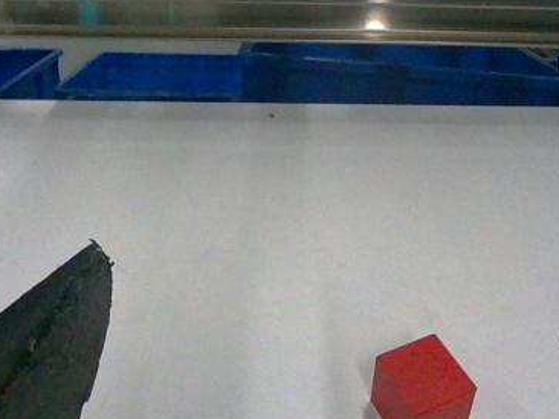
Where is the small bright red magnetic block vertically relative to where my hand is pointing, in the wrist camera image? (Unit: centimeters)
Answer: 16.8 down
Is the small bright red magnetic block to the gripper's left or to its right?
Answer: right
Going 20 cm along the direction the fingers point: short of the small bright red magnetic block still? True or false?
Answer: false
